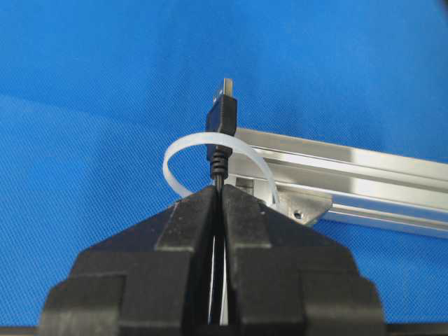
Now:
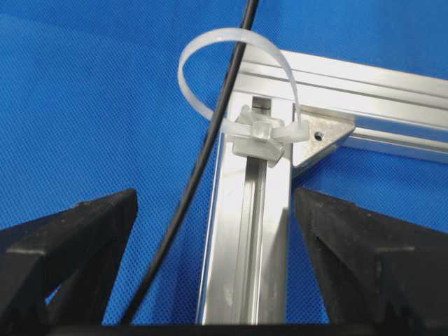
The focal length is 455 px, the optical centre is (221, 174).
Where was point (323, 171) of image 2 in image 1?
hidden
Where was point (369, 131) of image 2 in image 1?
[345, 207]
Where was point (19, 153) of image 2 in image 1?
[16, 230]
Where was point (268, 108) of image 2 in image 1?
[251, 187]
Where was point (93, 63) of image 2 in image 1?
[88, 141]
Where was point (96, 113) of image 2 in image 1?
[90, 190]
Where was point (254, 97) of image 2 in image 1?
[237, 178]
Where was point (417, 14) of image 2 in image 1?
[391, 89]
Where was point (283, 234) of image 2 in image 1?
hidden
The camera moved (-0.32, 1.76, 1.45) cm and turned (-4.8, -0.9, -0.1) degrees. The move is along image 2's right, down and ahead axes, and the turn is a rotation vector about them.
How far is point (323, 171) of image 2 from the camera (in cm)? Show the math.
Same point in image 1: hidden, so can't triangulate
Estimated depth ≈ 21.9 cm
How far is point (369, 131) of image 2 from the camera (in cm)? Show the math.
Same point in image 1: (345, 207)
Lens distortion: small
With the camera's turn undone = (345, 207) rotated by (4.8, 0.9, 0.1) degrees = (352, 169)
Parallax in y = 169 − 131 = 38 px
Pixels from centre = 169 − 174 = -5 px
Depth = (focal length × move down − pixels from centre × move ahead) / parallax = (455 × 1.76 − (-5) × 1.45) / 38 = (800.8 − (-7.25)) / 38 = 808.05 / 38 = 21.3 cm
